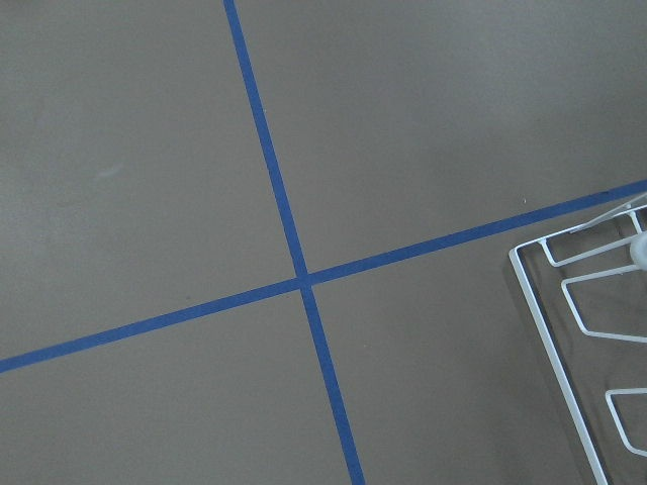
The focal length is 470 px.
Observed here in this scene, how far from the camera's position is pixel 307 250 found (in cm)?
40.1

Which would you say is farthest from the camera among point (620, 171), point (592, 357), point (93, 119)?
point (93, 119)

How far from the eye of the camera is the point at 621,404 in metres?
0.363

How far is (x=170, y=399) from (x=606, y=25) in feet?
1.674

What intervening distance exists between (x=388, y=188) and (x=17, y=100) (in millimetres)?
358

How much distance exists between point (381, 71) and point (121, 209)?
26.6 centimetres

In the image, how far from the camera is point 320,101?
0.428 m

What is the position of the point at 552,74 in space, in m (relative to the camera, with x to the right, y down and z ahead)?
(0.208, -0.155, 0.425)

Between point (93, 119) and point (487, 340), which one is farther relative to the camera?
point (93, 119)

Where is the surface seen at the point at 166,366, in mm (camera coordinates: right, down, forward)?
(-129, 100, 387)

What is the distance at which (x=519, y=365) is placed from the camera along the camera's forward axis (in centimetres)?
37.5

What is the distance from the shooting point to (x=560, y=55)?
1.406ft

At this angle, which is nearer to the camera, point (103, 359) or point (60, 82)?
point (103, 359)

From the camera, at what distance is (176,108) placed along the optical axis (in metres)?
0.433

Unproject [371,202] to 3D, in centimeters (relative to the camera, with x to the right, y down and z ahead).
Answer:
(4.2, -3.6, 40.7)

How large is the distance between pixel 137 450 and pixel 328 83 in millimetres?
353

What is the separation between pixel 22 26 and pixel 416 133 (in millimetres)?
397

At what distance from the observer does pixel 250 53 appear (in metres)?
0.441

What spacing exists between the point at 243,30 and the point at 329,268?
0.797 ft

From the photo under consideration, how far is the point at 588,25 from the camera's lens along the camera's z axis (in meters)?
0.433

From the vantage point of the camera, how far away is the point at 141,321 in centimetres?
39.4

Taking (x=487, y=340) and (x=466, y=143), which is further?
(x=466, y=143)

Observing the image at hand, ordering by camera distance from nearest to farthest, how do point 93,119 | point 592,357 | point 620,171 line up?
point 592,357 → point 620,171 → point 93,119
